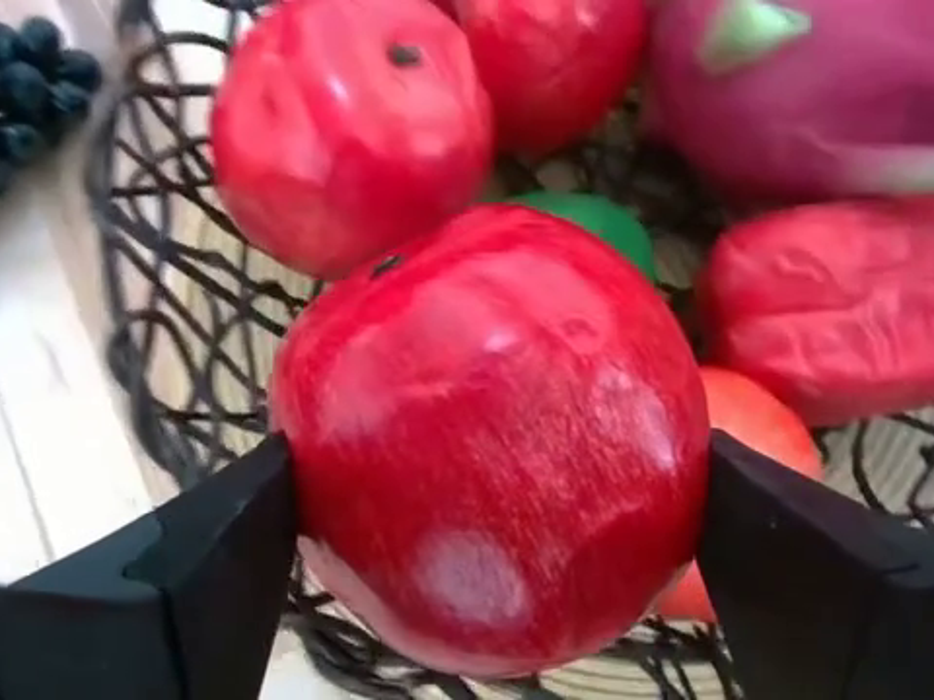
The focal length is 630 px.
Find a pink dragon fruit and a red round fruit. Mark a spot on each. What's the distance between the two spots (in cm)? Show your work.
Pink dragon fruit: pixel (829, 98), depth ≈ 16.8 cm
Red round fruit: pixel (487, 401), depth ≈ 8.6 cm
Offset in the image plane ≈ 12.7 cm
Depth offset = 16.8 - 8.6 = 8.2 cm
Total distance = √(offset in the image plane² + depth offset²) = √(12.7² + 8.2²) = 15.1 cm
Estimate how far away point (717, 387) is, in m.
0.175
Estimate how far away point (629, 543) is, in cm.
8.9
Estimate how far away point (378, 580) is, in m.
0.096
